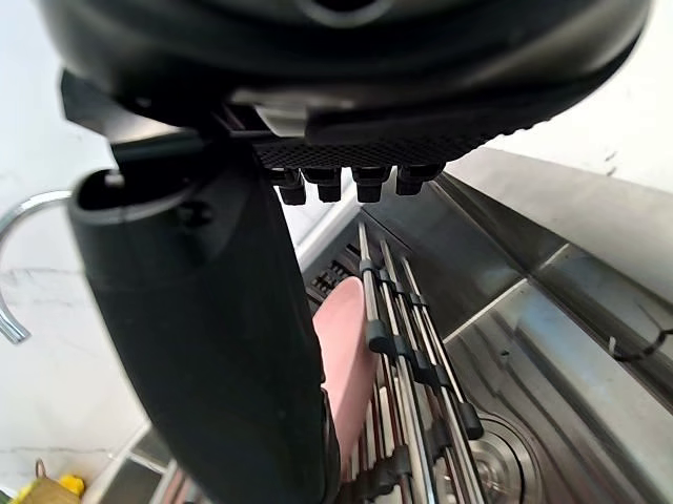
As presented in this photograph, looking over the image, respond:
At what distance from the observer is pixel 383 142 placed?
0.07m

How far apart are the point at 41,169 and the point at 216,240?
533mm

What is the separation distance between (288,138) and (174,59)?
0.074ft

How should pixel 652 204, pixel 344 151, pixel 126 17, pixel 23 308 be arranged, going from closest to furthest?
pixel 126 17
pixel 344 151
pixel 652 204
pixel 23 308

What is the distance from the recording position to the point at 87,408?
23.49 inches

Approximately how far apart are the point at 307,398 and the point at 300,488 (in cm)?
2.3

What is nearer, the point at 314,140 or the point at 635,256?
the point at 314,140

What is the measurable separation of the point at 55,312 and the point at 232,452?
633mm

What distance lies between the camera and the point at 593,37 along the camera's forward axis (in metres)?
0.04

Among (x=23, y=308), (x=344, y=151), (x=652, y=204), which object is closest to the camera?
(x=344, y=151)

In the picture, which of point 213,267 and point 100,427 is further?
point 100,427

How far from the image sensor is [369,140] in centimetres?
6.1

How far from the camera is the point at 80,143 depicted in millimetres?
420

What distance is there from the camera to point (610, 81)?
0.18 metres

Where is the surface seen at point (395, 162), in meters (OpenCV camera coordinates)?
(0.014, -0.024, 0.083)

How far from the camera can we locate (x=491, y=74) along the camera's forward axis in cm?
4.6

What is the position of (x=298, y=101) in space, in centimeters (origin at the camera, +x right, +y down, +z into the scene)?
(-0.7, -2.4, 5.0)

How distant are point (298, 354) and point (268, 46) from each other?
52 mm

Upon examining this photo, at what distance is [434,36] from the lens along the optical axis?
42mm

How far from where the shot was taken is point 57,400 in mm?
579

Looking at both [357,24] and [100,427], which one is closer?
[357,24]

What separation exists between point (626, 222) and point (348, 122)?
0.370 ft

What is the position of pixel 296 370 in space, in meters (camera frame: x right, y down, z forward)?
(-0.009, 0.023, 0.063)
